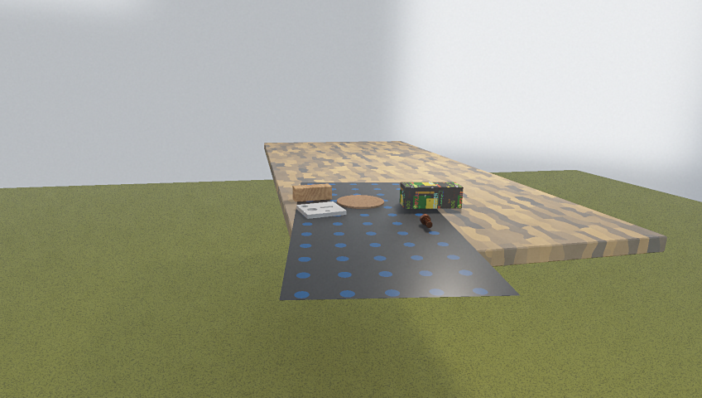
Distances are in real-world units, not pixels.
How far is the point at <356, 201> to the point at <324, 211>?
about 4.4 inches
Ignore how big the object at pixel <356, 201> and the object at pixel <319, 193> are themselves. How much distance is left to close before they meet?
about 0.6 inches
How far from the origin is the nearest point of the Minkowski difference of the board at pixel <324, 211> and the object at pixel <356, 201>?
about 0.5 inches
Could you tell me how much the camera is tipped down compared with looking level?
about 15 deg
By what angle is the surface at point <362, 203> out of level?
about 1 deg
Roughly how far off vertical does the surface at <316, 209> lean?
about 88 deg
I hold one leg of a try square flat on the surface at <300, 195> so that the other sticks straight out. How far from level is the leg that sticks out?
about 0 deg
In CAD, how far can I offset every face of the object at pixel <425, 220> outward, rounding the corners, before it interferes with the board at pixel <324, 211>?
about 5.7 inches
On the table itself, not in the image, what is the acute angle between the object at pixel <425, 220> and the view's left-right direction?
about 86 deg
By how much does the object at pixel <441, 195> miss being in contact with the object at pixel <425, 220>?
about 3.8 inches
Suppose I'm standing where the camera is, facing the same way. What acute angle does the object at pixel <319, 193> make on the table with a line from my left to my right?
about 19 deg
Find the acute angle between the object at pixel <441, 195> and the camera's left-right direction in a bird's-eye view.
about 6 deg
